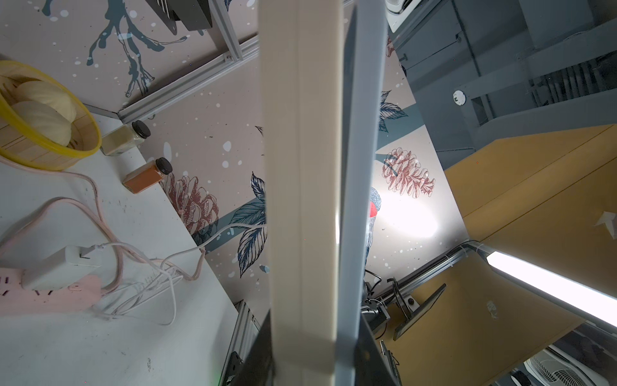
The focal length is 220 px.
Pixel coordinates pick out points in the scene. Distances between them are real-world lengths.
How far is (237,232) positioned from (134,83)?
1.806 feet

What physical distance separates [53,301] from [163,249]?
0.283 m

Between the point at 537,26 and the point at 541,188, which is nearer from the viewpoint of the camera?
the point at 541,188

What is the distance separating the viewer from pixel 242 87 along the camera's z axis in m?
0.767

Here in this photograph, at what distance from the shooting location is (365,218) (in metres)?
0.067

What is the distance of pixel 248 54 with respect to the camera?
0.722 m

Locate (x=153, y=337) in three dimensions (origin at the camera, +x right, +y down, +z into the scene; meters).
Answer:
(-0.302, 0.274, 0.426)

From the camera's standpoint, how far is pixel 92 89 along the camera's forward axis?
0.578 metres

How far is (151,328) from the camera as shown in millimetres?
432

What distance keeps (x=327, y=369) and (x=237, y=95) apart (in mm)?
826

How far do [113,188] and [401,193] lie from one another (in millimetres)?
915

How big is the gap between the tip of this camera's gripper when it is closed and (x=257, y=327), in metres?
0.899

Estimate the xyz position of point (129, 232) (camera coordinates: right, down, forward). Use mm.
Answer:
(-405, 93, 492)

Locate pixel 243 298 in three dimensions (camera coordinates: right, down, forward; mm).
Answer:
(-250, 406, 854)

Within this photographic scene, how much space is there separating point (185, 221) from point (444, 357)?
1.227m

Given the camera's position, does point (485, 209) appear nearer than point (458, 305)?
No

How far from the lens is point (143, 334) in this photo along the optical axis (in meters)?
0.409

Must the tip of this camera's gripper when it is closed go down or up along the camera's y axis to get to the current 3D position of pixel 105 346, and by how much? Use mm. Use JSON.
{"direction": "down", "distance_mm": 183}

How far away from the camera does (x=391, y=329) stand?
913 mm

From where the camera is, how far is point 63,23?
0.413 m

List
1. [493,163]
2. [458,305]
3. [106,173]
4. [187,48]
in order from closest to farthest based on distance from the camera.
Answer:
[106,173], [187,48], [458,305], [493,163]

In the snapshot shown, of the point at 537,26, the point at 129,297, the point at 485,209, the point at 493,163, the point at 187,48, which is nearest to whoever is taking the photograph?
the point at 129,297

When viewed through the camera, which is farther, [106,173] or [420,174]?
[420,174]

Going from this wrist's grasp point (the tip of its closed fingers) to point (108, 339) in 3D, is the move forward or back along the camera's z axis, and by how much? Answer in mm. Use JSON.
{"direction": "forward", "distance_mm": 255}

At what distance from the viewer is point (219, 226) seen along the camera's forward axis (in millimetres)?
813

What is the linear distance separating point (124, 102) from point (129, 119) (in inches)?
1.97

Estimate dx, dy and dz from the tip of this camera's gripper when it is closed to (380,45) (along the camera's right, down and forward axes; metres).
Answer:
(0.019, -0.085, -0.039)
